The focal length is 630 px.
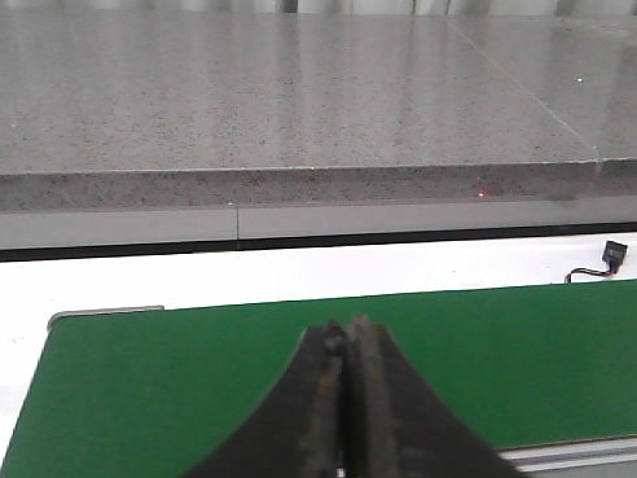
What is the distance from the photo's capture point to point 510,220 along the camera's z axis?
690 mm

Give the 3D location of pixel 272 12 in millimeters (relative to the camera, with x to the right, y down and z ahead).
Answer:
(-82, -405, 1132)

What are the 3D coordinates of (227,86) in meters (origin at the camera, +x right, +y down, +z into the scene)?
(-0.114, -0.191, 0.793)

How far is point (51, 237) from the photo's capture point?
63.5 cm

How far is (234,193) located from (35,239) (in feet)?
0.65

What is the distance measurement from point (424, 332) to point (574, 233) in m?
0.34

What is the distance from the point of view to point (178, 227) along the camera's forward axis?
2.115 ft

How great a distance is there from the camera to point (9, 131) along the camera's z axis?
658 mm

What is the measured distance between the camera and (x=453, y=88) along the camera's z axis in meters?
0.82

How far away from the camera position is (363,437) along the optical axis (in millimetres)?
86

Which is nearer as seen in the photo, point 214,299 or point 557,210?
point 214,299

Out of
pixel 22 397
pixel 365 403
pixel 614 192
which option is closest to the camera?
pixel 365 403

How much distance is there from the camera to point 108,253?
25.62 inches

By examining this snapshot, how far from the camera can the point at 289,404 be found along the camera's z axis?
8.6cm

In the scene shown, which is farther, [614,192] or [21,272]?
[614,192]

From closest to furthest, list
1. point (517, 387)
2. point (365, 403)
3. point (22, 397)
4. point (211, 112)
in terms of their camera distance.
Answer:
point (365, 403)
point (517, 387)
point (22, 397)
point (211, 112)

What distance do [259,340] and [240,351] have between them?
17mm

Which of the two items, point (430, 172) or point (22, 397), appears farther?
point (430, 172)

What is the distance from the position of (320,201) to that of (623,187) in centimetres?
32.5

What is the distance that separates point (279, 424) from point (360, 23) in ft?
3.54

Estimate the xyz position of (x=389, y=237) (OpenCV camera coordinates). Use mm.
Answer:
(76, -1, 682)

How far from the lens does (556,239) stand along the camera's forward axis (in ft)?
2.27

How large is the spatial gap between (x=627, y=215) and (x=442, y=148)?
0.23 meters
